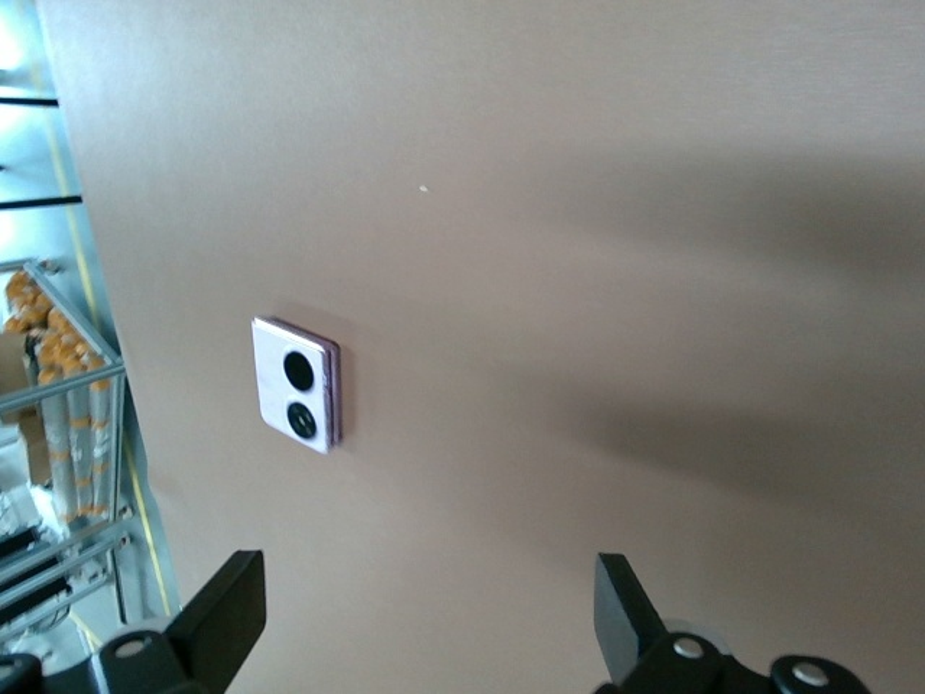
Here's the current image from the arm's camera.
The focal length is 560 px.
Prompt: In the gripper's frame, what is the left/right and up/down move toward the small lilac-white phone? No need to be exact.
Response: Shift it 11 cm to the left and 2 cm up.

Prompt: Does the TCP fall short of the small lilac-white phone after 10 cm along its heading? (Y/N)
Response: Y.

